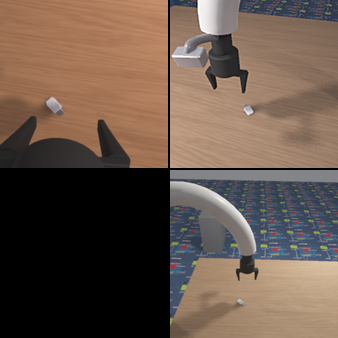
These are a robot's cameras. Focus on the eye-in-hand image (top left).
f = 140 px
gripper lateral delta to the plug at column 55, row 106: 3.1 cm to the left.
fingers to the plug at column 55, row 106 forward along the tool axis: 10.2 cm.
